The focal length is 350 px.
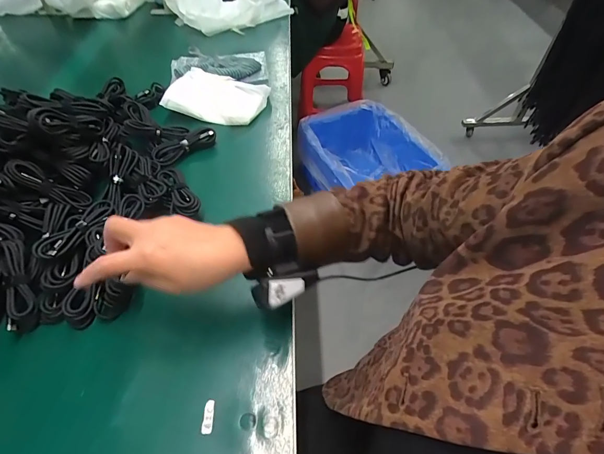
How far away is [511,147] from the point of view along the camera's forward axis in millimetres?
1666

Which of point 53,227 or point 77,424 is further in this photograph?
point 53,227

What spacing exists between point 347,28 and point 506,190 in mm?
1529

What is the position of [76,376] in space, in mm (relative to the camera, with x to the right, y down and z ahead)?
(-241, 159, 368)

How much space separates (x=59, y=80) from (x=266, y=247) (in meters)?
1.102

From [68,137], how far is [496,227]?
536mm

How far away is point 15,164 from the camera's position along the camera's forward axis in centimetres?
45.7

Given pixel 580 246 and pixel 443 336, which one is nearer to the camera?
pixel 580 246

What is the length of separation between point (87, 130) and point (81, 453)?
0.418 m

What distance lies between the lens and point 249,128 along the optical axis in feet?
2.088

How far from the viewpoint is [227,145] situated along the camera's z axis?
23.71 inches

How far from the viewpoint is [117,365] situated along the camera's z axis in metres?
0.381

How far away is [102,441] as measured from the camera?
33.9 centimetres

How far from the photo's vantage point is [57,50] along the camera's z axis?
3.261ft

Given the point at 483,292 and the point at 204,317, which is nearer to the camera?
the point at 483,292

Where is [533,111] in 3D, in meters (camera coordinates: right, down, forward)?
(1.053, -0.526, 1.569)

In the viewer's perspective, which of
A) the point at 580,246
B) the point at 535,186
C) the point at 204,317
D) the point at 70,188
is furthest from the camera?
the point at 70,188

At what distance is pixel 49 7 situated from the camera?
906 mm

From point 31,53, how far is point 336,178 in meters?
1.008

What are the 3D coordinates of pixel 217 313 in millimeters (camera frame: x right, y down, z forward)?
(-108, 111, 442)

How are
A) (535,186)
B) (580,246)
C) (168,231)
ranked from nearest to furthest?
(580,246)
(535,186)
(168,231)

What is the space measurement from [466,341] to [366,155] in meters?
1.502

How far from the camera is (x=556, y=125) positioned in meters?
1.541
